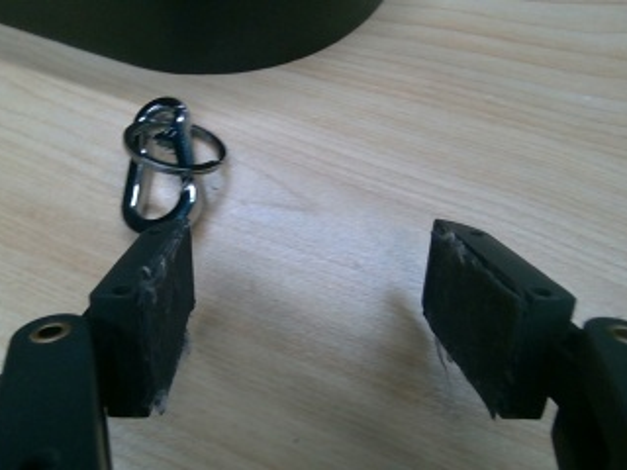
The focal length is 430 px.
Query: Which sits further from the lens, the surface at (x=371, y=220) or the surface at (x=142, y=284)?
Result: the surface at (x=371, y=220)
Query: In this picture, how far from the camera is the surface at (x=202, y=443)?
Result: approximately 3.8 in
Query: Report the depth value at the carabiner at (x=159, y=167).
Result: approximately 4.5 in
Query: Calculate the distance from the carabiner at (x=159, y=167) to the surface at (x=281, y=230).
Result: approximately 1.5 in
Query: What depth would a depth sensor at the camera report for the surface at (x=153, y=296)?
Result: approximately 2.7 in
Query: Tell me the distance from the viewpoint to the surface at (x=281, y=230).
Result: approximately 4.8 in
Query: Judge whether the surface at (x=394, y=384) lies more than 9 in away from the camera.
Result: nope
